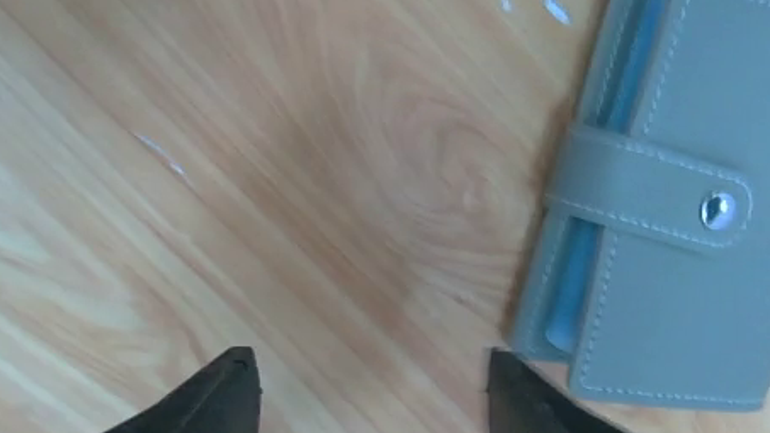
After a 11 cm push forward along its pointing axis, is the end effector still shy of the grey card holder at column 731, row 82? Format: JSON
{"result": false}
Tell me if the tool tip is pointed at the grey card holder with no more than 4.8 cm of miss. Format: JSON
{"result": false}
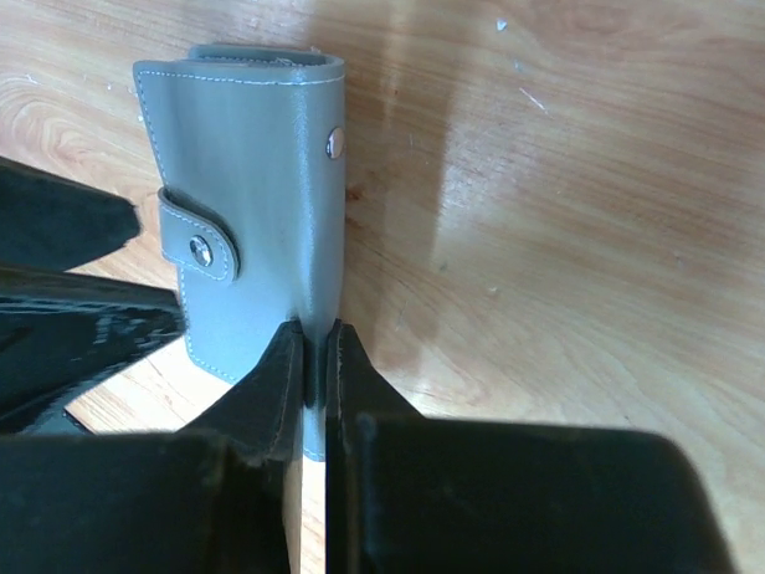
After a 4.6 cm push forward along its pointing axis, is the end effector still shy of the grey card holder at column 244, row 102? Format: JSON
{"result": false}
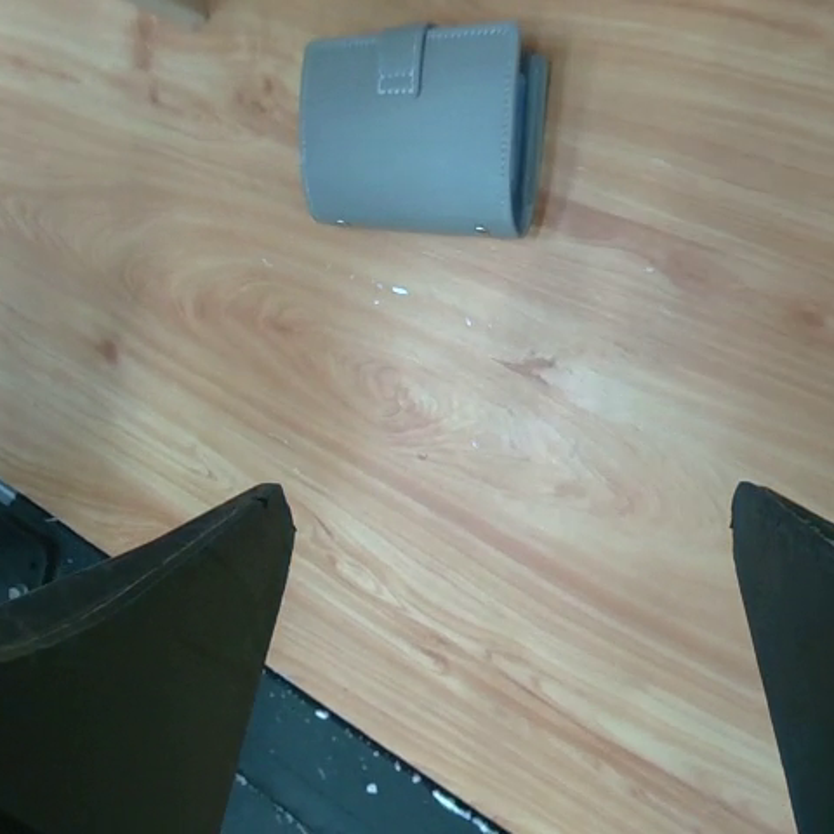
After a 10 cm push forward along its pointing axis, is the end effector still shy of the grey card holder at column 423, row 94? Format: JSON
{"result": true}
